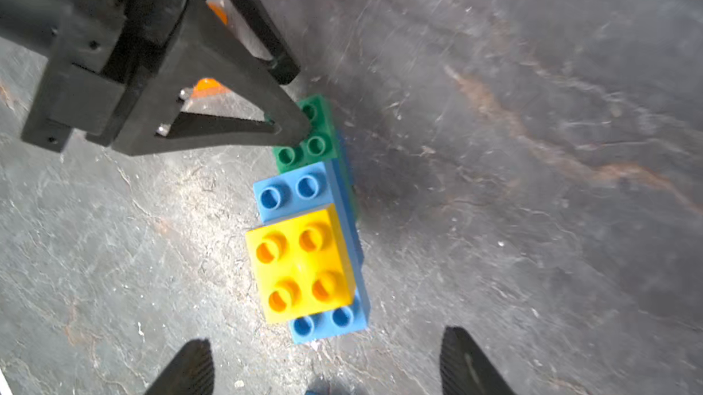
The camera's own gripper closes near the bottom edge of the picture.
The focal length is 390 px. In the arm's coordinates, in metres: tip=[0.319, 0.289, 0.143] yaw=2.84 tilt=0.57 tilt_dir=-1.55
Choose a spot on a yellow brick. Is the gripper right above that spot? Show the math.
Yellow brick: pixel (301, 258)
Going straight down, the gripper lands at: (347, 303)
Offset right in the picture ≈ -0.017 m
Offset up in the picture ≈ 0.016 m
Picture right, in the arm's axes = (cos(yaw), sin(yaw)) = (cos(2.84), sin(2.84)) = (-0.955, 0.297)
Picture up, in the arm's axes = (-sin(yaw), cos(yaw)) = (-0.297, -0.955)
Move = offset right × picture right + offset up × picture up = -0.017 × (-0.955, 0.297) + 0.016 × (-0.297, -0.955) = (0.011, -0.020) m
Goal = tip + move = (0.319, 0.289) + (0.011, -0.020) = (0.330, 0.269) m
Distance to move = √(0.011² + (-0.020)²) = 0.023 m
Lined up (within 0.02 m)? 0.023 ≥ 0.02, so no
